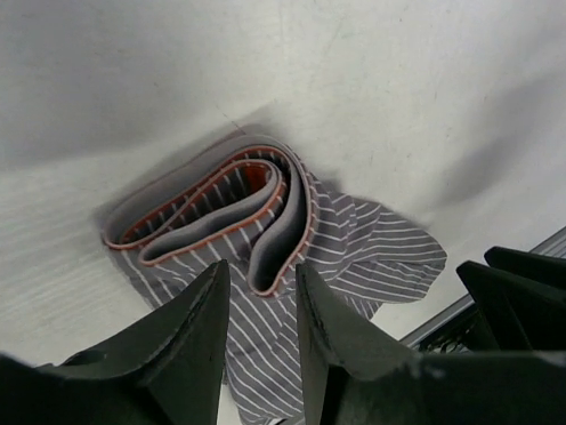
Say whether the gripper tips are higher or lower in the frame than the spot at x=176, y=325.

higher

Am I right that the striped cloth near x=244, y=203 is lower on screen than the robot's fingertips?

no

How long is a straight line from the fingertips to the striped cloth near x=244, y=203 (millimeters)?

38

